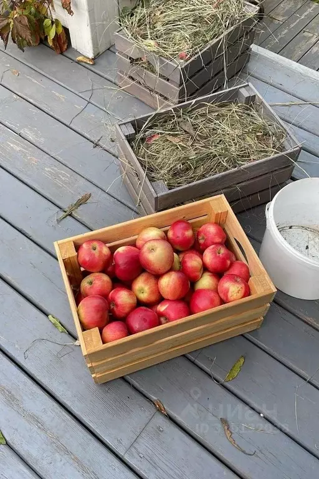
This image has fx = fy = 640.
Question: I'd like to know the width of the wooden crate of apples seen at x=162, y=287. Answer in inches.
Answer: 16 in

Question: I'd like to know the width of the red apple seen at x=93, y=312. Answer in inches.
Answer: 3 in

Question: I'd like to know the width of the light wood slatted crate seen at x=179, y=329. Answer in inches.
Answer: 16 in

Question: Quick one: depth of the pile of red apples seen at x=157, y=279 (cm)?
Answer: 136 cm

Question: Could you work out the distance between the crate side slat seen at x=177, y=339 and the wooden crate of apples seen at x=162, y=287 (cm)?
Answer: 11 cm

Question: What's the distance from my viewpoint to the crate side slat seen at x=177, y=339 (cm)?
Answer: 133 cm

